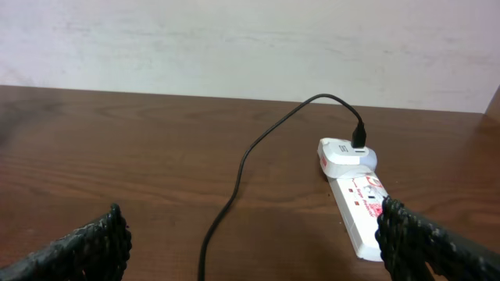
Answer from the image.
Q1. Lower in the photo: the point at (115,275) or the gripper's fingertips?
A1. the point at (115,275)

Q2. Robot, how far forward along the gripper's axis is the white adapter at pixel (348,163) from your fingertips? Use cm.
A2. 21.7 centimetres

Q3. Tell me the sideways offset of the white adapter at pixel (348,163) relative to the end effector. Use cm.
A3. right: 13.0 centimetres

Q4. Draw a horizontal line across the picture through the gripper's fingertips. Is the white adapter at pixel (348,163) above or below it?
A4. above

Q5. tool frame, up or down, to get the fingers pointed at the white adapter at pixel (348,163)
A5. down

